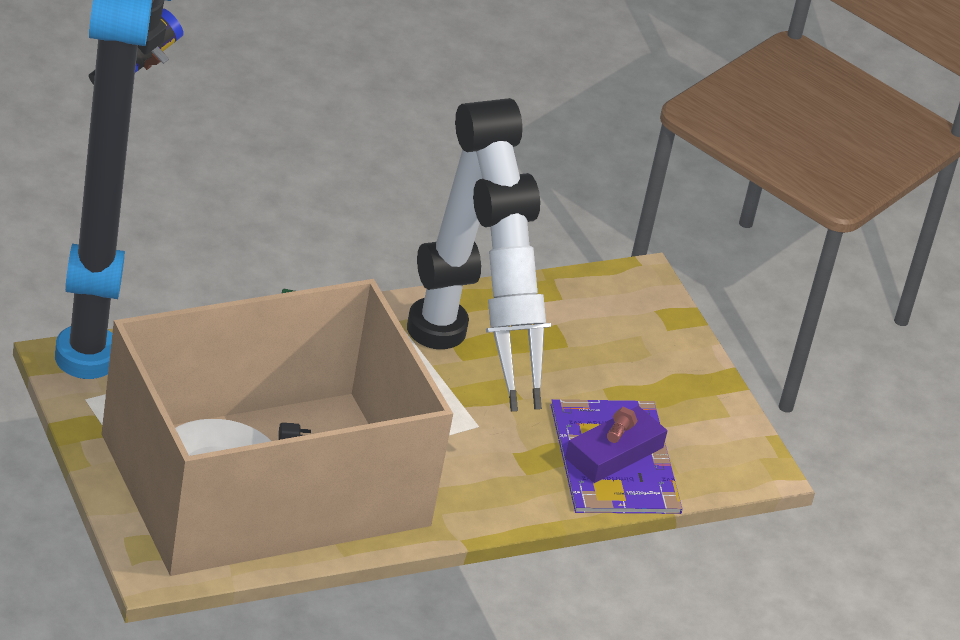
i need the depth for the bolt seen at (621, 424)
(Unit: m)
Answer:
~5.09 m.
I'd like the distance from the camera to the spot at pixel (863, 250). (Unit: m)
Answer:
~6.76 m.
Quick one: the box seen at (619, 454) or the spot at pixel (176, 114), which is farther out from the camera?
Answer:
The spot at pixel (176, 114).
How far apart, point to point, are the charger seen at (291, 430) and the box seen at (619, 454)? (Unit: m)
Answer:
~0.48 m.
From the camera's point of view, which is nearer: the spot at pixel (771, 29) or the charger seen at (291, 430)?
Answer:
The charger seen at (291, 430).
